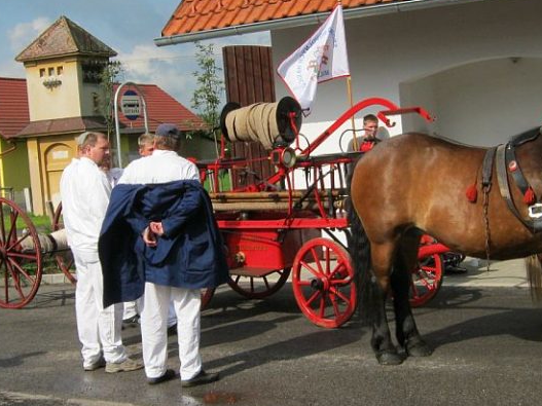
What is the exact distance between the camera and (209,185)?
34.4 feet

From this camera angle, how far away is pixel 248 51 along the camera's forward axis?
45.8 ft

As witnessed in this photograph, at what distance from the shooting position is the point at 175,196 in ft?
21.4

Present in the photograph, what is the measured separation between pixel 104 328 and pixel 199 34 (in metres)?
6.16

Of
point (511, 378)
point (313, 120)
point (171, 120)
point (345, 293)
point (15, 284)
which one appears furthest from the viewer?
point (171, 120)

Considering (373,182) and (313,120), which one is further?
(313,120)

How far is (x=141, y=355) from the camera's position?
26.0ft

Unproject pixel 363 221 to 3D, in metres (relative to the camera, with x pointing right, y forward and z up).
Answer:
(0.71, 7.19, -0.14)

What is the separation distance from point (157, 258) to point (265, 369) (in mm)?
1257

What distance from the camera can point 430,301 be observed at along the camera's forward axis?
9.20 metres

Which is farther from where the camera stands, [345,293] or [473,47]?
[473,47]

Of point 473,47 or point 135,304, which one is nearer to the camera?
point 135,304

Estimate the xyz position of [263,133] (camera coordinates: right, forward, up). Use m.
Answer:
(-0.07, 8.87, 0.66)

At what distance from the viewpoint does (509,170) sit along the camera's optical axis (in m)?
6.32

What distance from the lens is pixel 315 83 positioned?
975 centimetres

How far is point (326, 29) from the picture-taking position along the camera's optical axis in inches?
390

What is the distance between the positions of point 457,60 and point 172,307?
4915 mm

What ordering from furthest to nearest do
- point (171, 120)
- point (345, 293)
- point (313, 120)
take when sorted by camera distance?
1. point (171, 120)
2. point (313, 120)
3. point (345, 293)

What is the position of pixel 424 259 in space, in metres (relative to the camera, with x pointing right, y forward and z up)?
(1.47, 9.01, -0.54)

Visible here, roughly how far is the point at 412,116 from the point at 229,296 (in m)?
3.88

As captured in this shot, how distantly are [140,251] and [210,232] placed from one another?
0.52 m

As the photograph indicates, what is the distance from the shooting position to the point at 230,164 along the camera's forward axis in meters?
9.34

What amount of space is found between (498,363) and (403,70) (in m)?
6.20
